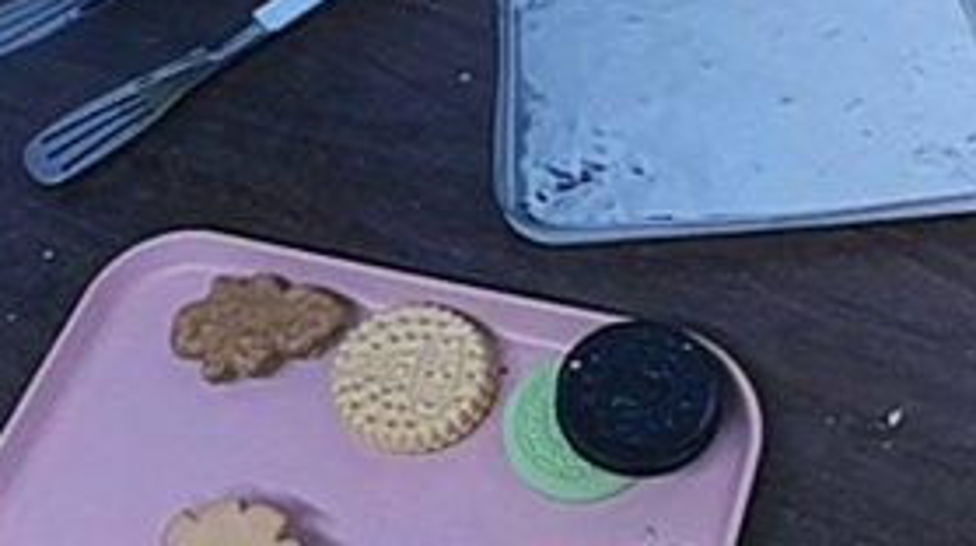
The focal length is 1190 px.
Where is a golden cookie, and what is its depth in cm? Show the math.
Position in the image: (414, 369)
Edges: (334, 379), (498, 379)
Apparent span = 498 - 334 = 164 px
Actual span ≈ 4.8 cm
Distance = focal length × actual span / apparent span = 1190 × 4.8 / 164 = 34.8 cm
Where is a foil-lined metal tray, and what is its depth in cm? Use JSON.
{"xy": [757, 43], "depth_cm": 42.1}
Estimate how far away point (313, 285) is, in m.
0.380
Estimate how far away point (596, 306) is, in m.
0.364
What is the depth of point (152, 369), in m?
0.372
